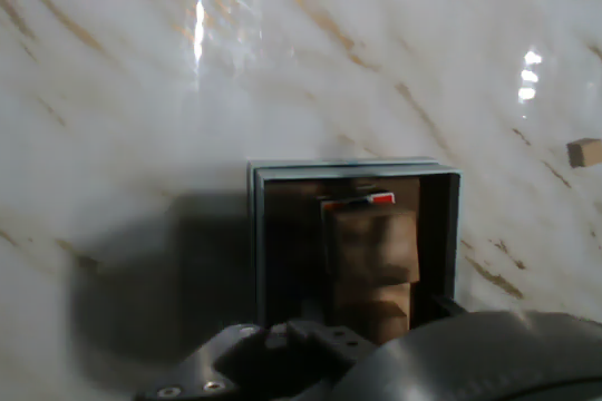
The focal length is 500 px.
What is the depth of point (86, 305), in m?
0.407
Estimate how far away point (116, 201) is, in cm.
39.6
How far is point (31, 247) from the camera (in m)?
0.391
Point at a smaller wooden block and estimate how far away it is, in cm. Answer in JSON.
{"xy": [588, 155], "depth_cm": 43.6}
